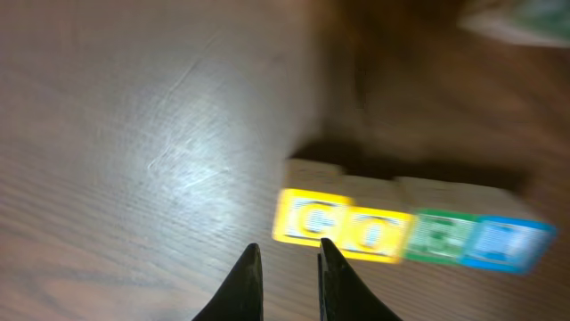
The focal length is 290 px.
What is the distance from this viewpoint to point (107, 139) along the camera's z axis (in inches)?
5.83

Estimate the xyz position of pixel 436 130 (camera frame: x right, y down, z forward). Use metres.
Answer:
(0.077, -0.014, 0.142)

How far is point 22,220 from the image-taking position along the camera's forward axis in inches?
6.75

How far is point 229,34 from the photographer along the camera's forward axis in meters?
0.126

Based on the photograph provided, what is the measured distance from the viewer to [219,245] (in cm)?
17.6

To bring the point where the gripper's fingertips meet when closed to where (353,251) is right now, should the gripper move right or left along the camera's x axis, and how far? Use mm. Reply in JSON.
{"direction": "right", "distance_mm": 34}

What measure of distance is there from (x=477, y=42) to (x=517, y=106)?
0.127 feet

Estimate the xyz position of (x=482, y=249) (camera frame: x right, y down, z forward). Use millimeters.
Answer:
(94, 42, 135)

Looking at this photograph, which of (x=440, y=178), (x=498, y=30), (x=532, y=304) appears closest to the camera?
(x=498, y=30)

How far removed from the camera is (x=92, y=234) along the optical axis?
17.5 centimetres

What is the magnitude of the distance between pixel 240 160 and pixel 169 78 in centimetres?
5.2

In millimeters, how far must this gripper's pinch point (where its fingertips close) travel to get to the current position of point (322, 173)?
57

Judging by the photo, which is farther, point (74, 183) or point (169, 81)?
point (74, 183)

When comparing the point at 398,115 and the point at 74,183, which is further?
the point at 74,183

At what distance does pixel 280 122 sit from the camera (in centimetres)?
14.2

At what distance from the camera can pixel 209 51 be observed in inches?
5.08

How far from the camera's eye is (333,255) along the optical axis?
0.079 metres

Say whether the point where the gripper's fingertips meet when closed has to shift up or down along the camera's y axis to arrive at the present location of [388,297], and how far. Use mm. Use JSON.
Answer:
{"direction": "down", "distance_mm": 57}

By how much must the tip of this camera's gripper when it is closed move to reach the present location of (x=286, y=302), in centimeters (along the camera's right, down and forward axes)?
(0.3, 6.3, 10.1)

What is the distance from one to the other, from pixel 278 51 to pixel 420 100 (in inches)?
2.79

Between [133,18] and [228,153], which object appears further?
[228,153]

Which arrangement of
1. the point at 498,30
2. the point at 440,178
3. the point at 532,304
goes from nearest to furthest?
the point at 498,30 → the point at 440,178 → the point at 532,304

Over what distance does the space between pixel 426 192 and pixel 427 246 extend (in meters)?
0.026

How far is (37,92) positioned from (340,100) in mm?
146

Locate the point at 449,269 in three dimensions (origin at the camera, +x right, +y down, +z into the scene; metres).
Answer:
(0.105, 0.070, 0.180)

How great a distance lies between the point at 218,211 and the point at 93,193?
72 millimetres

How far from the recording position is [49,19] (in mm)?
125
